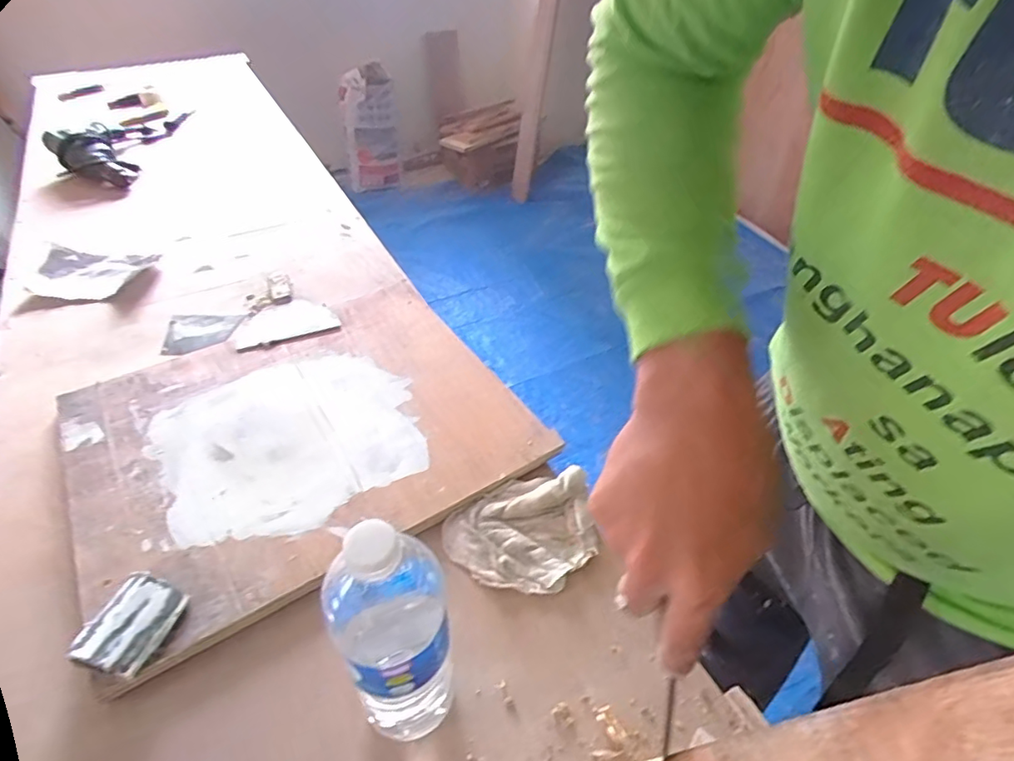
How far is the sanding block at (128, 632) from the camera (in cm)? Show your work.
Endpoints: (167, 581), (94, 671)
Physical span ≈ 10.5 cm
Span in pixels = √((167 - 94)² + (671 - 581)²) = 116 px
Focal length ≈ 550 px
Depth = focal length · physical span / span in pixels = 550 · 10.5 / 116 = 49.8 cm
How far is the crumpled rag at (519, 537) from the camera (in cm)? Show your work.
Endpoints: (441, 534), (597, 534)
Physical span ≈ 16.7 cm
Span in pixels = 597 - 441 = 156 px
Depth = focal length · physical span / span in pixels = 550 · 16.7 / 156 = 58.9 cm
